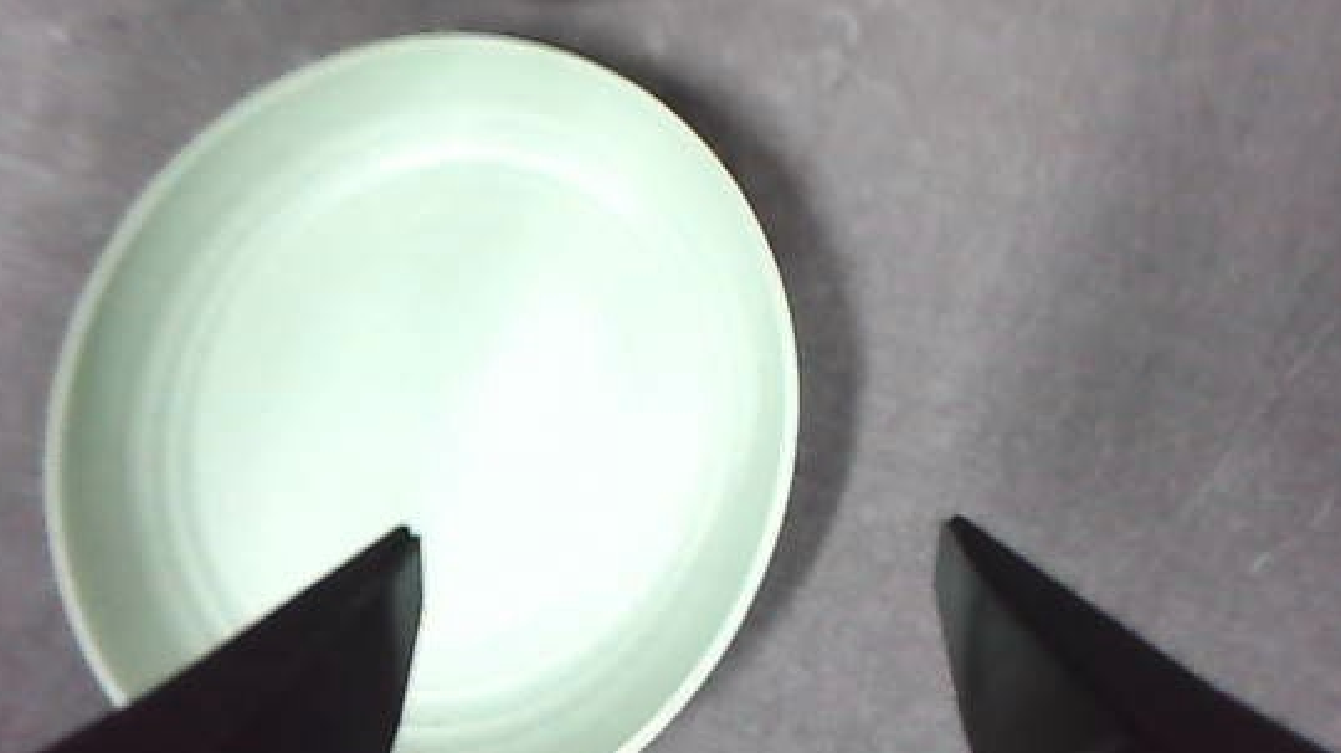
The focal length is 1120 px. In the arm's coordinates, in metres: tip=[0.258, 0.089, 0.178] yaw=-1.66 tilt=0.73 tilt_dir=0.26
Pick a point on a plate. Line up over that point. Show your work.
Plate: at (420, 431)
Where the gripper would land: (863, 607)
Error right in the image ≈ -0.113 m
Error up in the image ≈ 0.044 m
Image right, in the arm's axes = (cos(yaw), sin(yaw)) = (cos(-1.66), sin(-1.66)) = (-0.089, -0.996)
Image up, in the arm's axes = (-sin(yaw), cos(yaw)) = (0.996, -0.089)
Move = error right * image right + error up * image up = -0.113 * (-0.089, -0.996) + 0.044 * (0.996, -0.089) = (0.054, 0.109) m
Target = tip + move = (0.258, 0.089) + (0.054, 0.109) = (0.312, 0.198) m
Length of the move = sqrt(0.054^2 + 0.109^2) = 0.122 m
Lined up before the move (within 0.02 m)? 0.122 >= 0.02, so no
